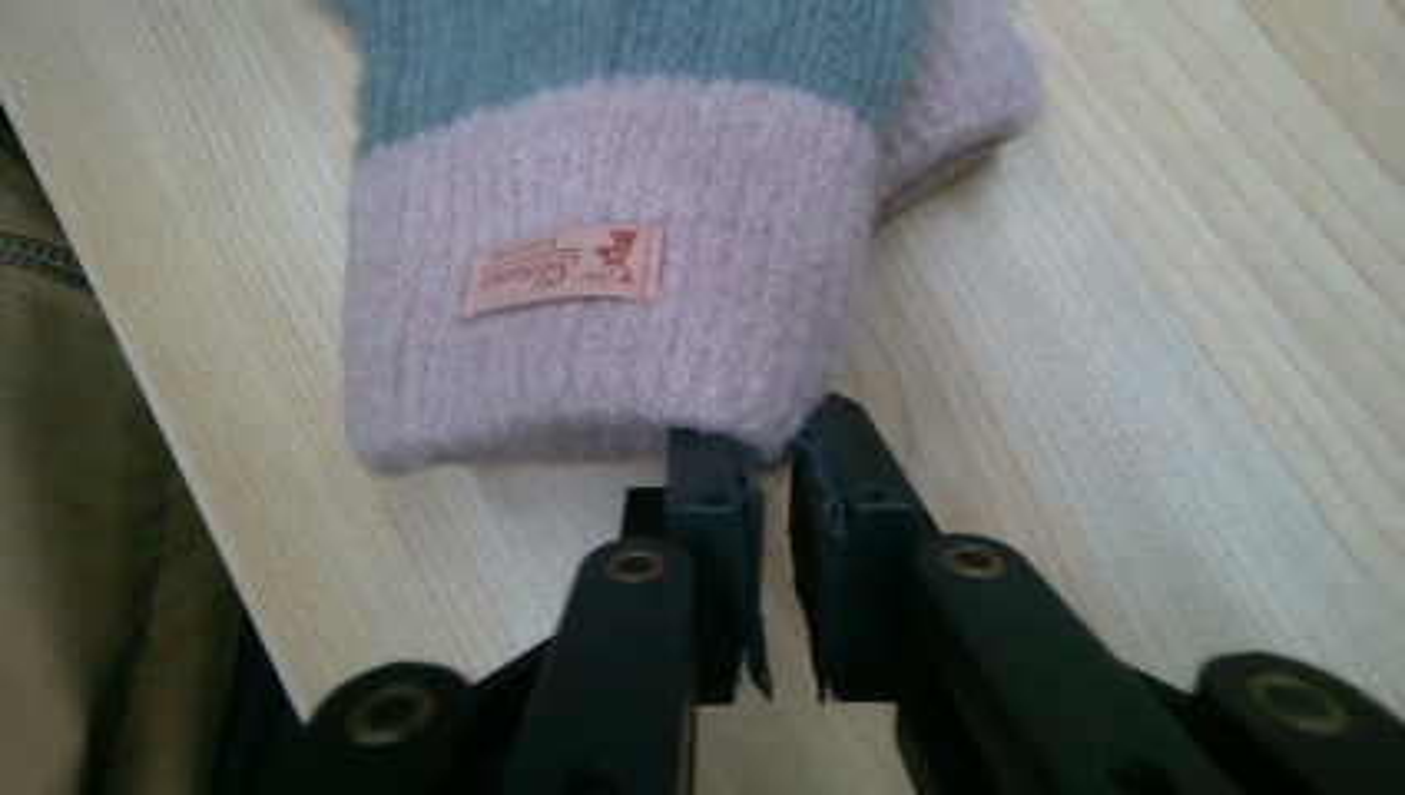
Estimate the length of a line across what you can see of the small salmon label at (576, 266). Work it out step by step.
Actual size ≈ 2.8 cm
Edges: (471, 277), (659, 258)
Size in the image = √((659 - 471)² + (277 - 258)²) = 189 px
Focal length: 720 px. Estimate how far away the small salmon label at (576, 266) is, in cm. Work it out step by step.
Depth = focal length · actual size / size in the image = 720 · 2.8 / 189 = 10.7 cm
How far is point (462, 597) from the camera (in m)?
0.131
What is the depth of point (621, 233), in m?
0.103
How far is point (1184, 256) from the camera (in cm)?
12.5
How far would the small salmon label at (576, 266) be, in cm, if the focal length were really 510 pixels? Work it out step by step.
Depth = focal length · actual size / size in the image = 510 · 2.8 / 189 = 7.6 cm
